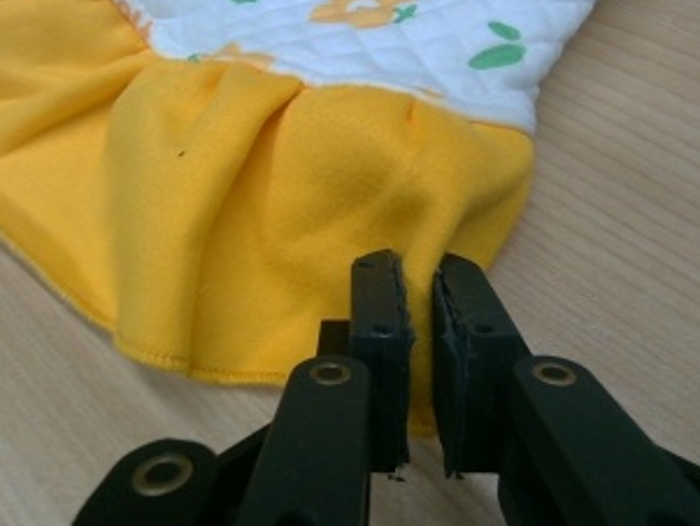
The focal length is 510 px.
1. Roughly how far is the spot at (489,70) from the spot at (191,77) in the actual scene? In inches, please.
~2.8 inches
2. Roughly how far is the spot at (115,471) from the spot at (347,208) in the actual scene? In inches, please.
~2.2 inches
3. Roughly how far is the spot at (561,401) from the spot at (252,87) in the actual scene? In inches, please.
~3.2 inches
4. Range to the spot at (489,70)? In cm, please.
~12.4 centimeters
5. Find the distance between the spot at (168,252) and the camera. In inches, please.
~3.7 inches
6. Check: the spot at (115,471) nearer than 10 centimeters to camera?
Yes
